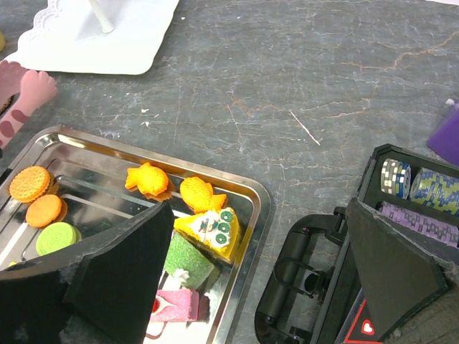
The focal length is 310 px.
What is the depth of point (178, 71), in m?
0.480
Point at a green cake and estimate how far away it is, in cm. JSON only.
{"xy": [186, 259], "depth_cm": 29.9}
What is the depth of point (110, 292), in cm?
8.7
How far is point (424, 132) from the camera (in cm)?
40.2
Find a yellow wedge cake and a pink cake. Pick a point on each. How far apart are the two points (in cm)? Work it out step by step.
Yellow wedge cake: pixel (211, 227), depth ≈ 31.7 cm
Pink cake: pixel (176, 308), depth ≈ 29.0 cm
Offset in the image plane ≈ 7.8 cm
Depth offset = 31.7 − 29.0 = 2.7 cm
Total distance = √(offset in the image plane² + depth offset²) = √(7.8² + 2.7²) = 8.3 cm
